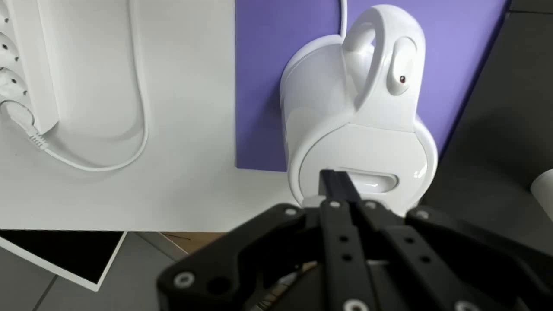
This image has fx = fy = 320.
<question>What is the depth value of the surface at (269, 298)? Round it.</question>
<answer>0.11 m.</answer>
<question>Tell me how far it is between the oval switch at (402, 65) and the kettle at (371, 146). Round it.</question>
<answer>0.06 m.</answer>
<question>please estimate depth for the oval switch at (402, 65)
Round it.</question>
<answer>0.21 m.</answer>
<question>Estimate how far from the lens the surface at (193, 125) is. Round it.</question>
<answer>0.44 m.</answer>
